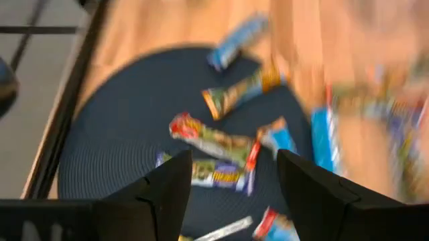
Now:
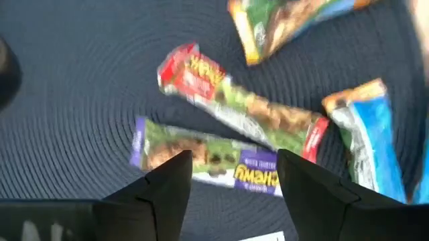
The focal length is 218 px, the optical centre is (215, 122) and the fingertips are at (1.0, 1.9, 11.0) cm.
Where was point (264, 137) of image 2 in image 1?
[225, 154]
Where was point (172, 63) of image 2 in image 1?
[176, 122]
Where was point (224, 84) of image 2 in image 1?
[202, 129]
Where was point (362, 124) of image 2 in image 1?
[277, 141]
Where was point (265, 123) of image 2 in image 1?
[225, 146]
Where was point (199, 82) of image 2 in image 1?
[190, 130]
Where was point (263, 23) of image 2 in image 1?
[219, 101]
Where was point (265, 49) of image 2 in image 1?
[221, 112]
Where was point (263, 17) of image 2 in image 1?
[219, 98]
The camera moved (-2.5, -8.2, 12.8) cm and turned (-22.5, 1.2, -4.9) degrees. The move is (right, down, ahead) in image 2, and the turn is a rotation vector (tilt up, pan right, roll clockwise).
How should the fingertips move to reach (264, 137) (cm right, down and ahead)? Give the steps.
Match in image 1: (225, 154)
Lens distortion: small
With the camera's turn undone = (225, 154) rotated by (22.5, -1.2, 4.9) degrees = (221, 68)
Shift in y = 68 - 137 = -69 px
Pixels from centre = 68 - 122 = -54 px
Depth = (focal length * move down - pixels from centre * move ahead) / shift = (218 * (-8.2) - (-54) * 12.8) / (-69) = (-1787.6 - (-691.2)) / (-69) = -1096.4 / (-69) = 15.9 cm
Right of the camera = (x - centre x) * depth / focal length = (264 - 215) * 15.9 / 218 = 3.6 cm
Down from the camera = (y - centre y) * depth / focal length = (137 - 122) * 15.9 / 218 = 1.1 cm
Offset = (right, down, depth) - fingertips = (3.6, 1.1, 15.9) - (1.0, 1.9, 11.0) = (2.6, -0.8, 4.9) cm
Between the fingers? no
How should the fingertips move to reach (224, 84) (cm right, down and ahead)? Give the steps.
Match in image 1: (202, 129)
Lens distortion: small
With the camera's turn undone = (202, 129) rotated by (22.5, -1.2, 4.9) degrees = (200, 38)
Shift in y = 38 - 84 = -46 px
Pixels from centre = 38 - 122 = -84 px
Depth = (focal length * move down - pixels from centre * move ahead) / shift = (218 * (-8.2) - (-84) * 12.8) / (-46) = (-1787.6 - (-1075.2)) / (-46) = -712.4 / (-46) = 15.5 cm
Right of the camera = (x - centre x) * depth / focal length = (224 - 215) * 15.5 / 218 = 0.6 cm
Down from the camera = (y - centre y) * depth / focal length = (84 - 122) * 15.5 / 218 = -2.7 cm
Offset = (right, down, depth) - fingertips = (0.6, -2.7, 15.5) - (1.0, 1.9, 11.0) = (-0.4, -4.6, 4.5) cm
Between the fingers? no
